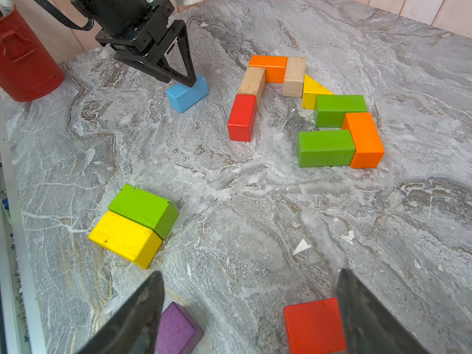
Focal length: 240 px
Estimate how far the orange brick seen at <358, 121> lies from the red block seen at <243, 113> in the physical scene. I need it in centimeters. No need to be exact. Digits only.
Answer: 14
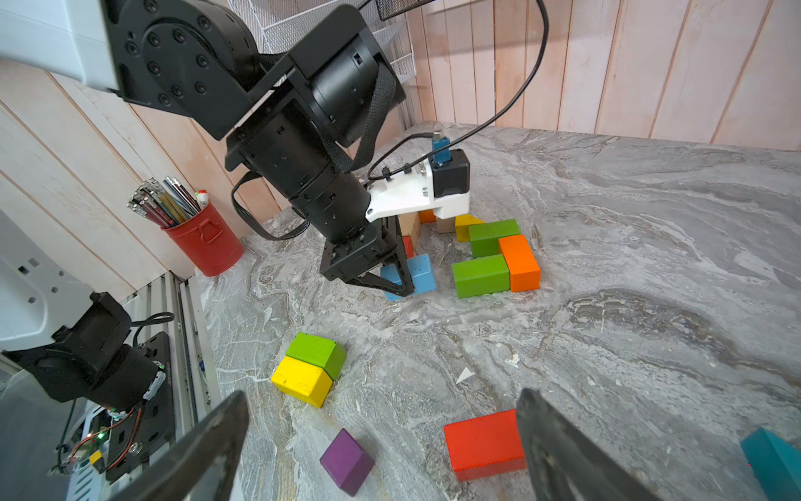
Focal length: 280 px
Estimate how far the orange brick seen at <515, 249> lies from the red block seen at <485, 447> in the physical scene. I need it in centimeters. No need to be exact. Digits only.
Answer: 20
